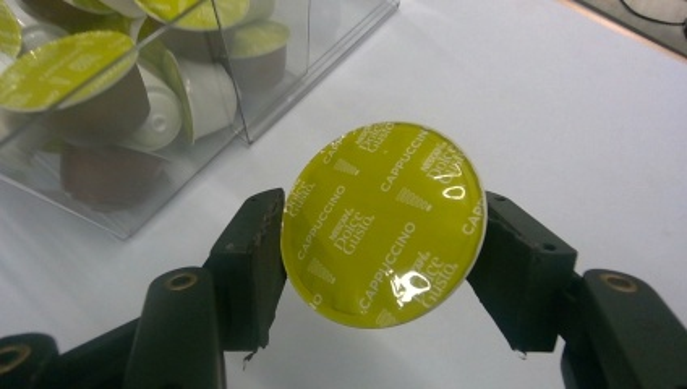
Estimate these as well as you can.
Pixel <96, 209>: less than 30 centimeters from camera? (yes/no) yes
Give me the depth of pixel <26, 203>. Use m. Roughly 0.202 meters.
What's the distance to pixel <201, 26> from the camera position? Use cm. Estimated at 15.0 centimeters.
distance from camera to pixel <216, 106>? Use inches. I'd say 7.7 inches.
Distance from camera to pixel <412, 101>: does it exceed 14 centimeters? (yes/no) yes
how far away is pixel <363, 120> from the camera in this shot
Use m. Looks like 0.250 meters.
